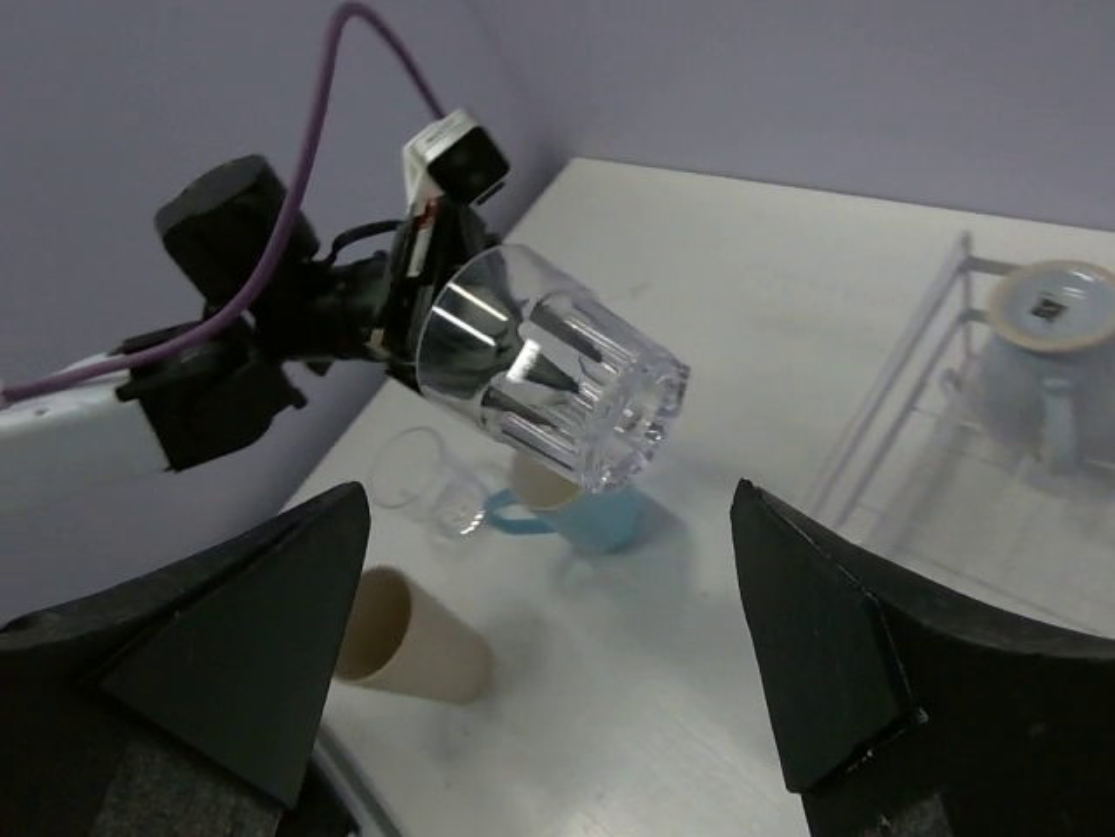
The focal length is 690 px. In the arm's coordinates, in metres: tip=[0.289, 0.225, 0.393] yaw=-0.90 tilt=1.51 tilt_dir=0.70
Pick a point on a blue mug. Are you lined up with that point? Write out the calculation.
Blue mug: at (594, 522)
Where the gripper would land if it went straight down: (834, 768)
Gap right in the image ≈ -0.134 m
Gap up in the image ≈ 0.172 m
Image right, in the arm's axes = (cos(yaw), sin(yaw)) = (cos(-0.90), sin(-0.90)) = (0.622, -0.783)
Image up, in the arm's axes = (-sin(yaw), cos(yaw)) = (0.783, 0.622)
Move = gap right × image right + gap up × image up = -0.134 × (0.622, -0.783) + 0.172 × (0.783, 0.622) = (0.051, 0.212) m
New position = tip + move = (0.289, 0.225) + (0.051, 0.212) = (0.340, 0.437) m
Length of the move = √(0.051² + 0.212²) = 0.218 m
Lined up (within 0.02 m)? 0.218 ≥ 0.02, so no
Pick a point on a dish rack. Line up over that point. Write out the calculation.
Dish rack: at (966, 510)
Where the gripper would land if it went straight down: (834, 768)
Gap right in the image ≈ 0.122 m
Gap up in the image ≈ 0.157 m
Image right, in the arm's axes = (cos(yaw), sin(yaw)) = (cos(-0.90), sin(-0.90)) = (0.622, -0.783)
Image up, in the arm's axes = (-sin(yaw), cos(yaw)) = (0.783, 0.622)
Move = gap right × image right + gap up × image up = 0.122 × (0.622, -0.783) + 0.157 × (0.783, 0.622) = (0.199, 0.002) m
New position = tip + move = (0.289, 0.225) + (0.199, 0.002) = (0.488, 0.227) m
Length of the move = √(0.199² + 0.002²) = 0.199 m
Lined up to begin with (within 0.02 m)? 0.199 ≥ 0.02, so no
